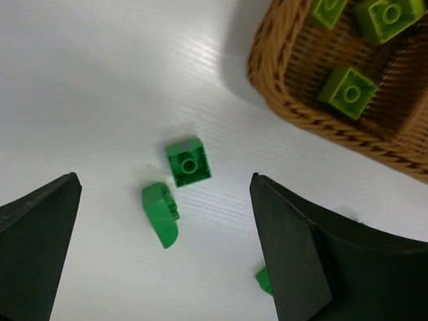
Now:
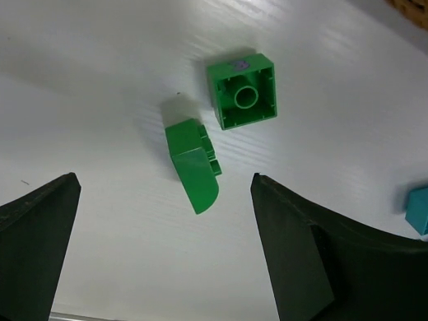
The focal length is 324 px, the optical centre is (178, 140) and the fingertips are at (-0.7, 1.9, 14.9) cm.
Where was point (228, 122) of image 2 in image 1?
[180, 182]
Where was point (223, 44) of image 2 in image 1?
[174, 133]
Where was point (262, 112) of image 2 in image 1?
[202, 175]
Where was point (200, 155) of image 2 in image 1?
[162, 205]
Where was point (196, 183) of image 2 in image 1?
[162, 225]
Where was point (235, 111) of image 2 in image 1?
[184, 175]
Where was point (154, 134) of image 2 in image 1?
[132, 194]
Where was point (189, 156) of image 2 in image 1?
[157, 206]
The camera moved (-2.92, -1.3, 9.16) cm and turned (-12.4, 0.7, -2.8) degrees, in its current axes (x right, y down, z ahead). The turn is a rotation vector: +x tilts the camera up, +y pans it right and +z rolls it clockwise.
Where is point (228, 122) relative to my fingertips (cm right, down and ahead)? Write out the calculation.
In image 1: (180, 182)
Lens distortion: small
Without the rotation = (180, 182) rotated by (12.4, -0.7, 2.8) degrees = (176, 112)
Disparity in x = 176 − 228 = -52 px
Pixels from centre = 176 − 178 = -2 px
Depth = (focal length × move right − pixels from centre × move ahead) / disparity = (324 × (-2.92) − (-2) × 9.16) / (-52) = (-946.08 − (-18.32)) / (-52) = -927.76 / (-52) = 17.8 cm
Right of the camera = (x − centre x) × depth / focal length = (228 − 178) × 17.8 / 324 = 2.7 cm
Down from the camera = (y − centre y) × depth / focal length = (122 − 140) × 17.8 / 324 = -1.0 cm
From the fingertips = (right, down, depth) − fingertips = (2.7, -1.0, 17.8) − (-0.7, 1.9, 14.9) = (3.4, -2.9, 2.9) cm
Would closing now pinch that exact spot? no
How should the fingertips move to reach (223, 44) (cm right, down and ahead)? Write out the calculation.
In image 1: (174, 133)
Lens distortion: small
Without the rotation = (174, 133) rotated by (12.4, -0.7, 2.8) degrees = (172, 61)
Disparity in x = 172 − 223 = -51 px
Pixels from centre = 172 − 178 = -6 px
Depth = (focal length × move right − pixels from centre × move ahead) / disparity = (324 × (-2.92) − (-6) × 9.16) / (-51) = (-946.08 − (-54.96)) / (-51) = -891.12 / (-51) = 17.5 cm
Right of the camera = (x − centre x) × depth / focal length = (223 − 178) × 17.5 / 324 = 2.4 cm
Down from the camera = (y − centre y) × depth / focal length = (44 − 140) × 17.5 / 324 = -5.2 cm
From the fingertips = (right, down, depth) − fingertips = (2.4, -5.2, 17.5) − (-0.7, 1.9, 14.9) = (3.1, -7.1, 2.6) cm
Would closing now pinch that exact spot? no
